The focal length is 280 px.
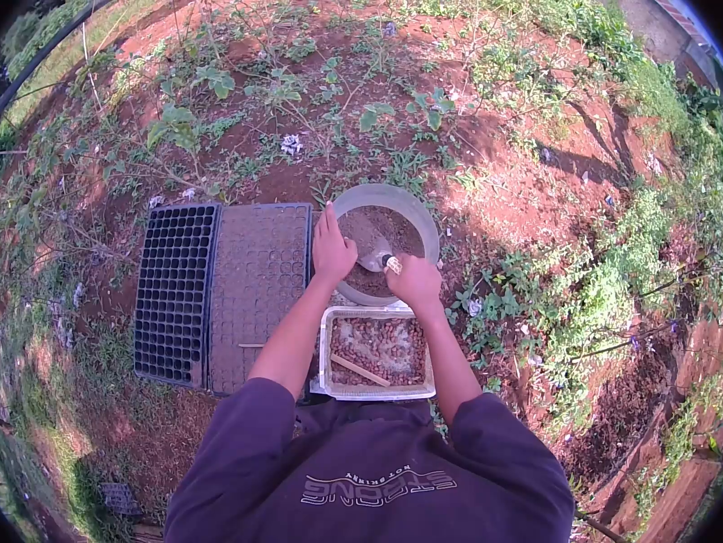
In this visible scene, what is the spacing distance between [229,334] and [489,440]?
0.631 metres

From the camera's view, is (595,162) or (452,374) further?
(595,162)

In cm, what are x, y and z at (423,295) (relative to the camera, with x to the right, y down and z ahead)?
(10.3, 4.0, 45.2)

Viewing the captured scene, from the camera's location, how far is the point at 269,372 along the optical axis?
319mm

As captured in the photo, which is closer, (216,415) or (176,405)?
(216,415)

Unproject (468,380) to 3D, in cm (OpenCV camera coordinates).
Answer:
(17.4, 17.5, 40.2)

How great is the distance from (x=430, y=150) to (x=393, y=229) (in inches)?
49.23

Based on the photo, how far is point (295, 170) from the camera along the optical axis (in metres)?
1.597

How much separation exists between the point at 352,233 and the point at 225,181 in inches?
55.89

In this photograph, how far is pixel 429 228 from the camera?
0.589 metres

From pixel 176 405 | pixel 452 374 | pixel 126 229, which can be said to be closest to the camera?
pixel 452 374

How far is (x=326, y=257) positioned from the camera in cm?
51.3

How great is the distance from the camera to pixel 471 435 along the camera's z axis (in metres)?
0.291

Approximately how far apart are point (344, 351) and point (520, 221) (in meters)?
1.614

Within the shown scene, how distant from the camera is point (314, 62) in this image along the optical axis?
1.956 metres

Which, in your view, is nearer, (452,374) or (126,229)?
(452,374)

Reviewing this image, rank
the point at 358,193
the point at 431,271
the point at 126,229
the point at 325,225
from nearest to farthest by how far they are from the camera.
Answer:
1. the point at 431,271
2. the point at 325,225
3. the point at 358,193
4. the point at 126,229

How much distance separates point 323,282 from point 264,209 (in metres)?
0.378

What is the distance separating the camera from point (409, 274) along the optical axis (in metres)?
0.473

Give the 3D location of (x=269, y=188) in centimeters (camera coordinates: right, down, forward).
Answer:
(-54.6, -49.8, 154.2)

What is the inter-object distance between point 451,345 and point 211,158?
197.7cm

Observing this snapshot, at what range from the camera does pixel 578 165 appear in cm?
191.4

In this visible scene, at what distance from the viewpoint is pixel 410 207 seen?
59.9cm
